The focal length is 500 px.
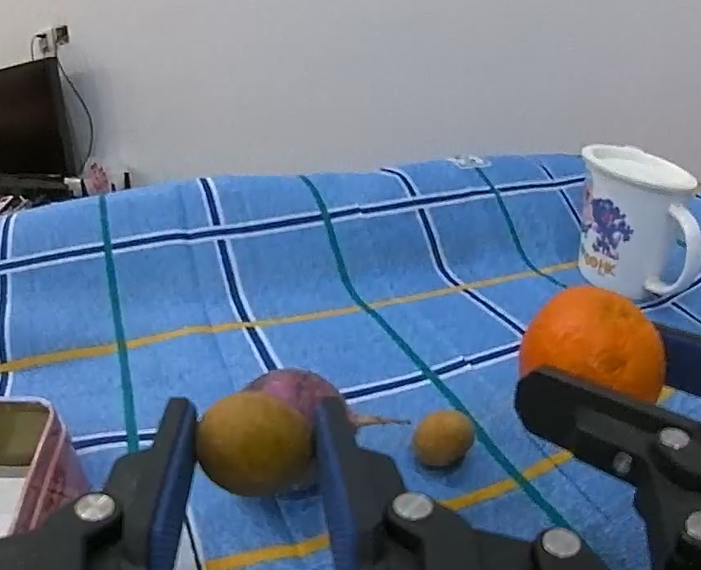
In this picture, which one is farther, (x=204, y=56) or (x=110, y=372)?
(x=204, y=56)

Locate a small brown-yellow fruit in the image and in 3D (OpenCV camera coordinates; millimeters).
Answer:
[442,440], at (41, 65, 203)

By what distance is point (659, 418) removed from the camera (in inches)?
3.65

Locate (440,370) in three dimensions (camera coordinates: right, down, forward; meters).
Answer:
(0.051, 0.046, 0.269)

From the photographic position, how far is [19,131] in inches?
58.00

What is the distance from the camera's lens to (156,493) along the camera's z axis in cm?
7.8

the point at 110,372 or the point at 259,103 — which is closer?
the point at 110,372

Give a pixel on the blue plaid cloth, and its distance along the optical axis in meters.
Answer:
[269, 252], 0.340 meters

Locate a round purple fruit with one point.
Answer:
[292,396]

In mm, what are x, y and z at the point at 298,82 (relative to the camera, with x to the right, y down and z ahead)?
(-129, -564, 1304)

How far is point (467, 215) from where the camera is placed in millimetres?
391

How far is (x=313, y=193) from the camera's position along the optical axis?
0.370m

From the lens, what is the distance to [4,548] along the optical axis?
0.198ft

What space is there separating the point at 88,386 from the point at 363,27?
3.972 ft

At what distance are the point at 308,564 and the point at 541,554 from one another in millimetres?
117

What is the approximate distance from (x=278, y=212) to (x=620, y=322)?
0.270 meters

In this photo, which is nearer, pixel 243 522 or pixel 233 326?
pixel 243 522

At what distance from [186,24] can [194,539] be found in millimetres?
1496

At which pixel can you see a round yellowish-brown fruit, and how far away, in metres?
(255,445), 0.106 metres

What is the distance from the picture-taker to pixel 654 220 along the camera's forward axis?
31.0cm

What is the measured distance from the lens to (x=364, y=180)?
1.273ft
